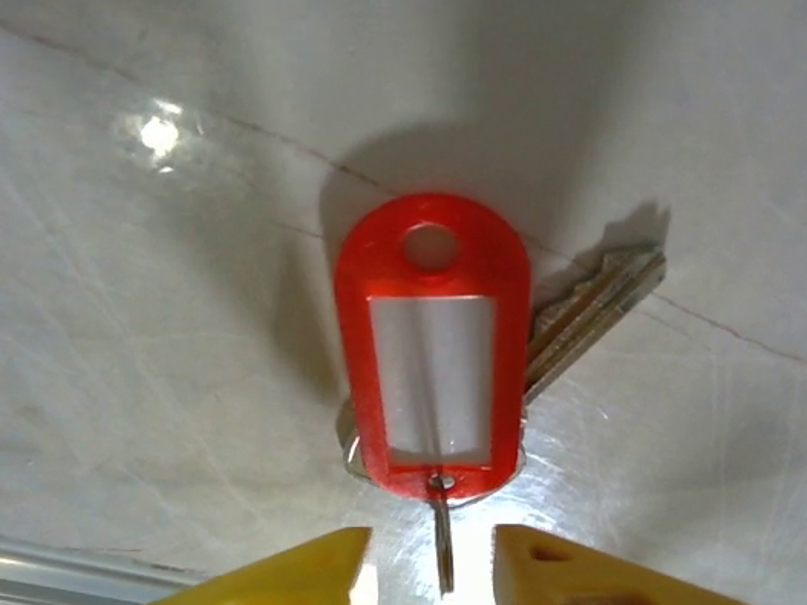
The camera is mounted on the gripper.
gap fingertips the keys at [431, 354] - 3.8 cm.
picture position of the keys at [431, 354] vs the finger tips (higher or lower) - Higher.
